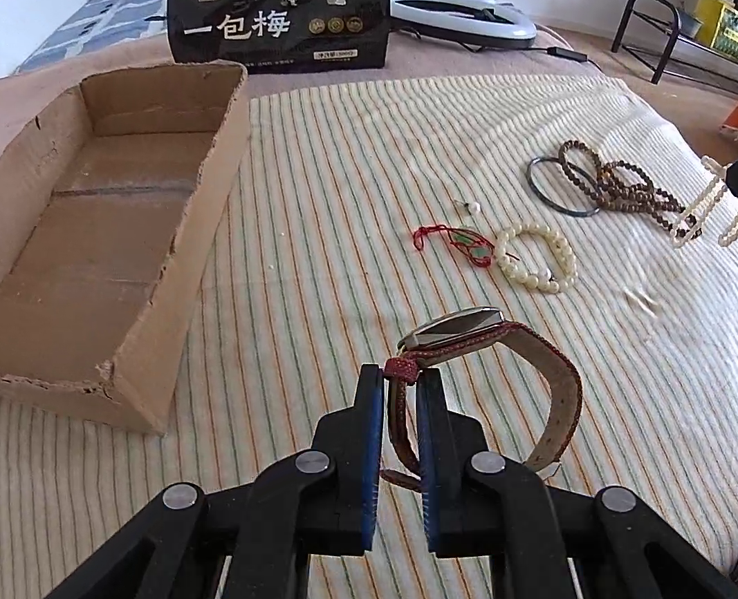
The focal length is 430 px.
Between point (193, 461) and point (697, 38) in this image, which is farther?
point (697, 38)

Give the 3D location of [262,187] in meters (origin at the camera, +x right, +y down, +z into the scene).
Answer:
(-0.075, -0.077, 0.283)

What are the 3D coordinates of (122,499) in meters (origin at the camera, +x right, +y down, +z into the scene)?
(-0.118, 0.096, 0.162)

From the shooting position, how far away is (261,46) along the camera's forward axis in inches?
14.75

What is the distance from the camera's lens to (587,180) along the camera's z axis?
1.055 feet

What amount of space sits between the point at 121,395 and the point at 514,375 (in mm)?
186

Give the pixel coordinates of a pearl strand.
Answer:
(706,209)

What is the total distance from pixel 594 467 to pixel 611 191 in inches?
9.01

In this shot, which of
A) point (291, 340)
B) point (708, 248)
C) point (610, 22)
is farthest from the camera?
point (610, 22)

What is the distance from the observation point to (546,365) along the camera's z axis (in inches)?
4.78

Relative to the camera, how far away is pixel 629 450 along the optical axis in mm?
189

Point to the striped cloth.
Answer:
(326, 195)

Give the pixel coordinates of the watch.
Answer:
[485,367]

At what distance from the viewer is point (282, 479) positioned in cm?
7.4

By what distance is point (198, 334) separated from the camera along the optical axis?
0.708 ft

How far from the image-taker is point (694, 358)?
0.731ft

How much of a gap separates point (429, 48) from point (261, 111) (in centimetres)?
25.8

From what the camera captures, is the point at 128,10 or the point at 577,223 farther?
the point at 128,10

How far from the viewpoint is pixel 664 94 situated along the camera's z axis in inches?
51.49

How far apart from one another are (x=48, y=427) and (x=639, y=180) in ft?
1.60
